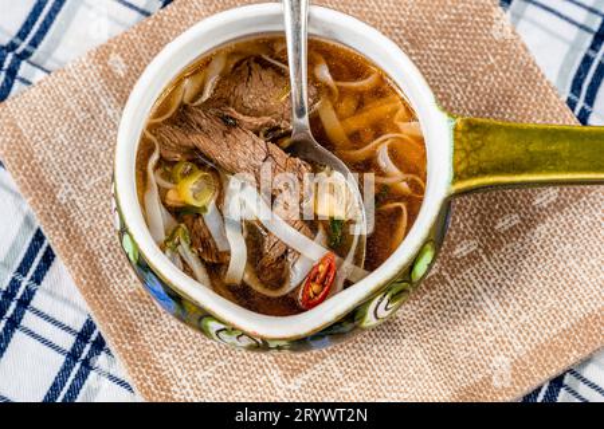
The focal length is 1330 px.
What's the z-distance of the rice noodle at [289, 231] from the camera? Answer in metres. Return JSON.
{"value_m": 0.510}
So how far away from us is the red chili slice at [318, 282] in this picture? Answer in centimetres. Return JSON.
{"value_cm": 50.2}
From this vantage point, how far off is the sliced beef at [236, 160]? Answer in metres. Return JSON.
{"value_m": 0.521}
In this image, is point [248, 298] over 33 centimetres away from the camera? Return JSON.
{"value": true}
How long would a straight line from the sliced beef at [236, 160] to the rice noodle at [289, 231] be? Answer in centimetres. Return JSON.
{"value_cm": 3.6}
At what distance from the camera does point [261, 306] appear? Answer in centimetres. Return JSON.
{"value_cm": 50.6}
